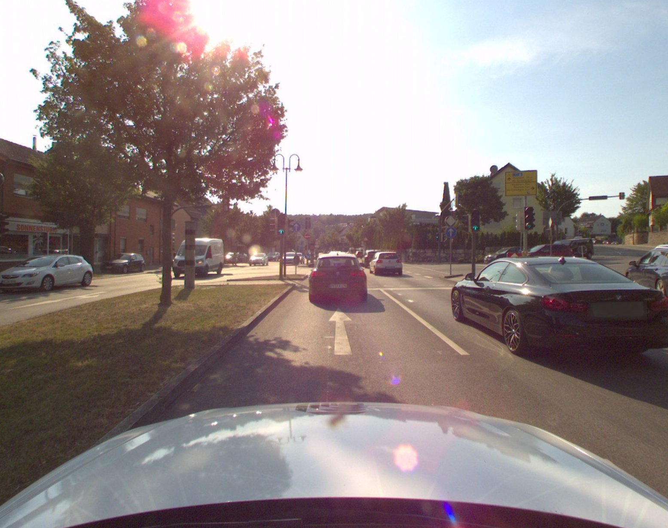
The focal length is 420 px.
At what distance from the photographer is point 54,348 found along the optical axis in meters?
6.23

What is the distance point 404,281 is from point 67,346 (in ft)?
54.2

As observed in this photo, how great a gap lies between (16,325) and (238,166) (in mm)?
5404

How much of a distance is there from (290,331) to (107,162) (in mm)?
5162

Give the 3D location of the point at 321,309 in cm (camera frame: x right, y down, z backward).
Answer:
(-36, 116, -1106)

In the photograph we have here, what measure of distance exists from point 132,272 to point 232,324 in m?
27.8

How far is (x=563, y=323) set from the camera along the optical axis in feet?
16.8

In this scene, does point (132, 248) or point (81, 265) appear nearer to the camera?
point (81, 265)

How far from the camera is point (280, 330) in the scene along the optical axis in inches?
317

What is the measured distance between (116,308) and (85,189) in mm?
16872

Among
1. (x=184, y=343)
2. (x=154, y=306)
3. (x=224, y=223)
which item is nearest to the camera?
(x=184, y=343)

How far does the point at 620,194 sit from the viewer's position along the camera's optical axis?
4369 centimetres

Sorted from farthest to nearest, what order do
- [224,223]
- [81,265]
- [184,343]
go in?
1. [224,223]
2. [81,265]
3. [184,343]

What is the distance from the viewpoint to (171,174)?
1043 cm

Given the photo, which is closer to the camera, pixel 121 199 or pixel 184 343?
pixel 184 343

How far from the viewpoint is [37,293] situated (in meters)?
16.2

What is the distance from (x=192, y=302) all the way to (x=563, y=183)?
53.2 m

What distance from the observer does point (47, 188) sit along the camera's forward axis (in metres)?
23.8

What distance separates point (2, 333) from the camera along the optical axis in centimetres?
739

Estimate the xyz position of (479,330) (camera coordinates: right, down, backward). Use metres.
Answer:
(2.69, 1.20, -7.89)

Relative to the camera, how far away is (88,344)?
6.57 m

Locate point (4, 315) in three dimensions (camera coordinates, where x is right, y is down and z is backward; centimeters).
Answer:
(-826, 126, -1032)
